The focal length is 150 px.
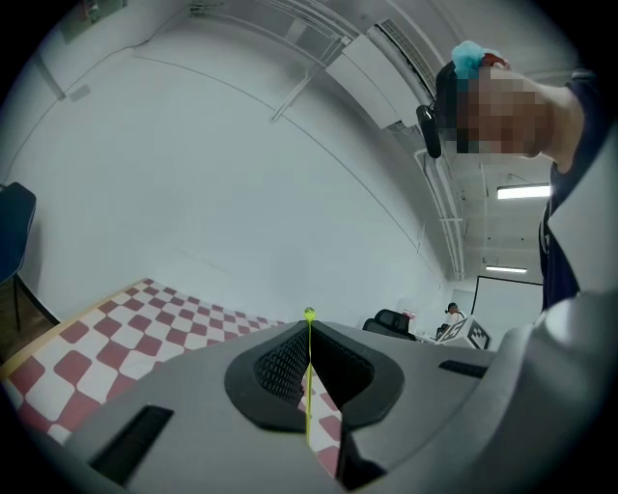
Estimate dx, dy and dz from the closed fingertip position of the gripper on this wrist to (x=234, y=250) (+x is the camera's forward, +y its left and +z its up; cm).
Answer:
(68.8, 43.5, 4.0)

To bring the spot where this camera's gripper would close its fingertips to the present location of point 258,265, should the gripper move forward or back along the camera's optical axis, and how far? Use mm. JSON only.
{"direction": "forward", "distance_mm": 761}

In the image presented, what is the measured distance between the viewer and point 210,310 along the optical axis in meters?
0.648

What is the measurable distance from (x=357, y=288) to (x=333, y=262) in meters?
0.408

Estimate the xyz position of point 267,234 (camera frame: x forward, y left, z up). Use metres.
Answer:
(0.895, 0.249, 0.083)

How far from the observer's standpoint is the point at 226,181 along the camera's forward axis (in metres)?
0.756

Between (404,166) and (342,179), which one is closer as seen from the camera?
(342,179)

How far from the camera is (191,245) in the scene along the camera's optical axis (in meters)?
0.678

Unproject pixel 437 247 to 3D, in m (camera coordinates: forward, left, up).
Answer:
(2.777, -3.069, 0.015)

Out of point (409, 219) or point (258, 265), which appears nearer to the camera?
point (258, 265)

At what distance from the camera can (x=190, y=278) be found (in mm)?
675

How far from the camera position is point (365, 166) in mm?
1358

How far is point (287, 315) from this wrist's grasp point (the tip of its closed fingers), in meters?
0.975

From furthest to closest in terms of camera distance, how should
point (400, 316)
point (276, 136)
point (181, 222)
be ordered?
1. point (400, 316)
2. point (276, 136)
3. point (181, 222)

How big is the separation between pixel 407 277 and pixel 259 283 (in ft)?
6.856

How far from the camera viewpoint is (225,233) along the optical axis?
2.525ft

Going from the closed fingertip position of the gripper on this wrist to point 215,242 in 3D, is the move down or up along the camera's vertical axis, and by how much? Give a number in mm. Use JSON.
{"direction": "up", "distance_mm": 84}

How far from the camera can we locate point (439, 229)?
114.54 inches

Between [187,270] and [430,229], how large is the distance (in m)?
3.622

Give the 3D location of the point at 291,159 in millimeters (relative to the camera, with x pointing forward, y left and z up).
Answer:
(952, 118, 637)

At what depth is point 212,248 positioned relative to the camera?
2.418 ft

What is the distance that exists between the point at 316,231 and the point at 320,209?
0.168 meters

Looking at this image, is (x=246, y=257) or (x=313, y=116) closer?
(x=246, y=257)

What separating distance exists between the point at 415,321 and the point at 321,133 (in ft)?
8.077

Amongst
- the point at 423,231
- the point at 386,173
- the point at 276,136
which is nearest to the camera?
the point at 276,136

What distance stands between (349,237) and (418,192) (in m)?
2.025

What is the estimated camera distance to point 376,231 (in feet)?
4.745
